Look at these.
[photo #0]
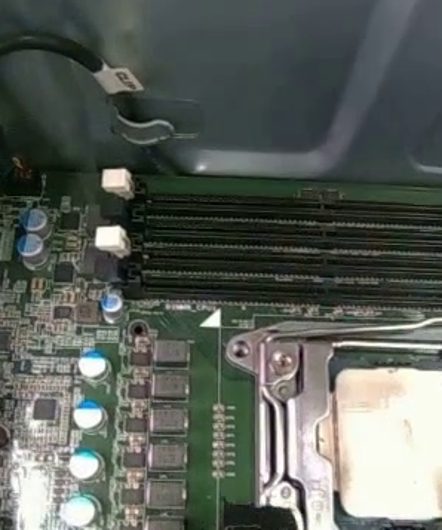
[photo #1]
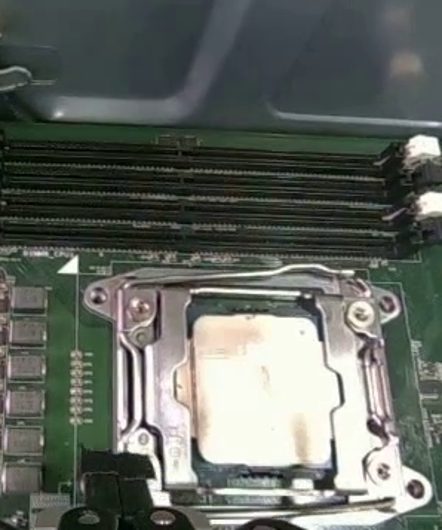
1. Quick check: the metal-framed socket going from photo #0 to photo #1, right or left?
Left.
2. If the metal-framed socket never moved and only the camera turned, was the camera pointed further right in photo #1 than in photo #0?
Yes.
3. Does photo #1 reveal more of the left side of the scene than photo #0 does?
No.
